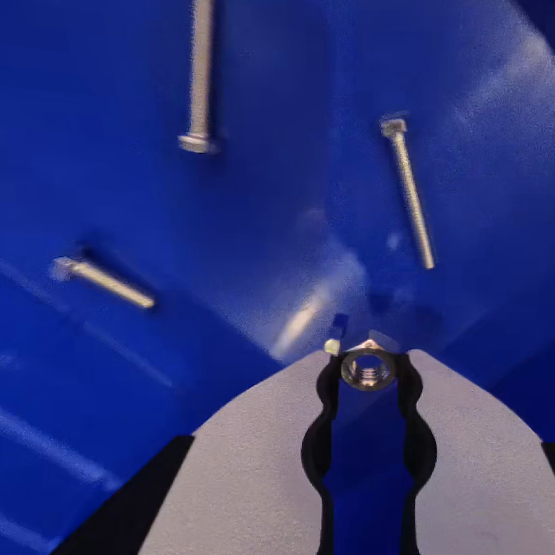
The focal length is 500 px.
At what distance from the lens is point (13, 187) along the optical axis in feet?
0.63

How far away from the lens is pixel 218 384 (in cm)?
20.4

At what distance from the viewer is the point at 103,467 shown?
0.17 metres

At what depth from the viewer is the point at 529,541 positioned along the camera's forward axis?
2.45 inches

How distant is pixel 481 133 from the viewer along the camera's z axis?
142 millimetres

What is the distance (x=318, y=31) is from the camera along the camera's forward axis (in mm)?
146

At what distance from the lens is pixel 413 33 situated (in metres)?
0.14

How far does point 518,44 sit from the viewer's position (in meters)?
0.13

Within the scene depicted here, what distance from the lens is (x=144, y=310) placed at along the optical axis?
0.648 feet
